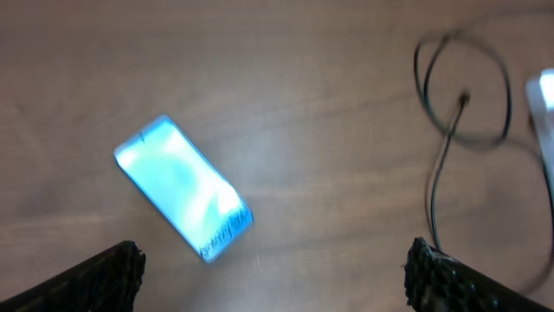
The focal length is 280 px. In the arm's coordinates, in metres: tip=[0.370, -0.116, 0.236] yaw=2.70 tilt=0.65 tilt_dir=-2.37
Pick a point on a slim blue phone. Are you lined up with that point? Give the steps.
Slim blue phone: at (189, 191)
Spot straight below the gripper: (223, 214)
Gap right in the picture: about -0.040 m
Gap up in the picture: about 0.025 m
Picture right, in the arm's axes = (cos(yaw), sin(yaw)) = (cos(2.70), sin(2.70)) = (-0.904, 0.427)
Picture up, in the arm's axes = (-sin(yaw), cos(yaw)) = (-0.427, -0.904)
Move = gap right * picture right + gap up * picture up = -0.040 * (-0.904, 0.427) + 0.025 * (-0.427, -0.904) = (0.025, -0.040) m
New position = tip + move = (0.370, -0.116) + (0.025, -0.040) = (0.395, -0.156) m
Length of the move = sqrt(0.025^2 + (-0.040)^2) = 0.047 m
Lined up (within 0.02 m)? 0.047 >= 0.02, so no
